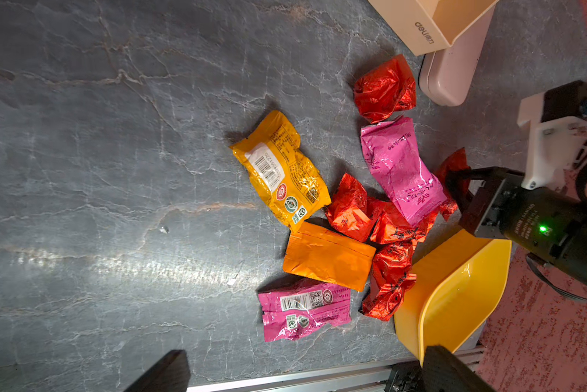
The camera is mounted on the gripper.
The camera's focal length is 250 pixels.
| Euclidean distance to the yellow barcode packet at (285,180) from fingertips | 15.7 cm |
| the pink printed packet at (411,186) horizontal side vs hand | right |
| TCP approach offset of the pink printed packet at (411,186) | 20.1 cm |
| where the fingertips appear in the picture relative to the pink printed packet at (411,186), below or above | below |
